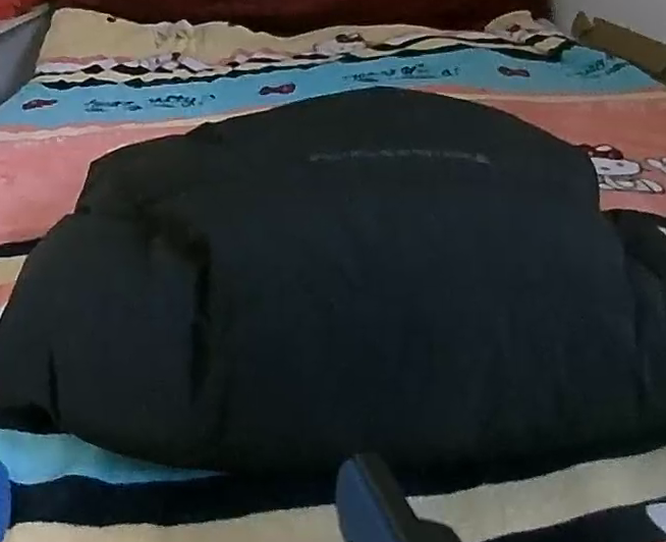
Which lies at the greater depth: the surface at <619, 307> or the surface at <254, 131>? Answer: surface at <254, 131>
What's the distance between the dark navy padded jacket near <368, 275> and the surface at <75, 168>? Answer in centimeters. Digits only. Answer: 65.2
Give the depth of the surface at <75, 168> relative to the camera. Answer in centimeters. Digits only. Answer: 83.8
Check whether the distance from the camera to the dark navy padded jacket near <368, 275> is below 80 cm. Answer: yep
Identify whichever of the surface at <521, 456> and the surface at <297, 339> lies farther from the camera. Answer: surface at <521, 456>
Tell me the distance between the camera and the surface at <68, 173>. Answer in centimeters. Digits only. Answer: 82.7
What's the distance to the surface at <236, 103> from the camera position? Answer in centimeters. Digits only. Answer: 118.6
